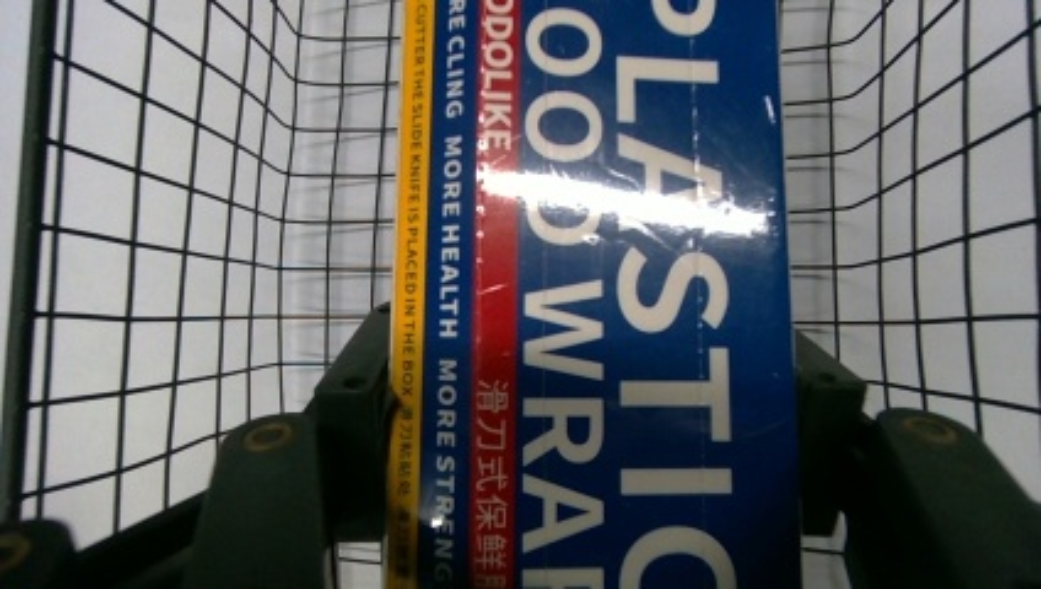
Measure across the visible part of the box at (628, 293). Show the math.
Physical size ≈ 4.4 cm
Edge pixels: (396, 293), (786, 293)
Apparent size = 786 - 396 = 390 px
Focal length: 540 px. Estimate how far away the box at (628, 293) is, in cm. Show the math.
Depth = focal length × physical size / apparent size = 540 × 4.4 / 390 = 6.1 cm
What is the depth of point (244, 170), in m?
0.160
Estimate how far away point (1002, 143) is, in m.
0.121
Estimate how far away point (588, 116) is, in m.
0.061
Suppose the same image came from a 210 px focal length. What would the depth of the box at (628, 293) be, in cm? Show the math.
Depth = focal length × physical size / apparent size = 210 × 4.4 / 390 = 2.4 cm
